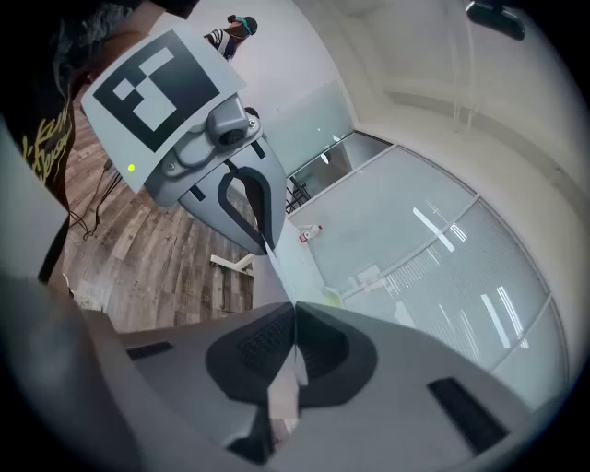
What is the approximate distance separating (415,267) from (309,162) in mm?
1961

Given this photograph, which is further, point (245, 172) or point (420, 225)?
point (420, 225)

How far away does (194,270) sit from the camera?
2.921ft

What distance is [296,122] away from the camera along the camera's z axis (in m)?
1.516

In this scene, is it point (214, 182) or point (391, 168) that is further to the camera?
point (391, 168)

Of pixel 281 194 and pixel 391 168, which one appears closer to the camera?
pixel 281 194

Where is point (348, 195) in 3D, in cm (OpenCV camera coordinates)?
(51.8, -37.5, 127.7)

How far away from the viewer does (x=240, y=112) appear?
65 mm

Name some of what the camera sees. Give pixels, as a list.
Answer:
- paper (266,277)

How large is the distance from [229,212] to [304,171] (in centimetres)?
229.2

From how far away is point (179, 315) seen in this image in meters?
0.613

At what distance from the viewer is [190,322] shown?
64.6 centimetres

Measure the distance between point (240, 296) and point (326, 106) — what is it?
8.002 feet

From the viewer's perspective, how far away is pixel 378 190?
3.680 feet

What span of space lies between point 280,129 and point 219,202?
1.959m

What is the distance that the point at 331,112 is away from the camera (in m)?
1.522

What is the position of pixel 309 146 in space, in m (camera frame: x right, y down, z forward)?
(0.202, -1.297, 1.837)

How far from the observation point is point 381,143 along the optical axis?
142.1 centimetres
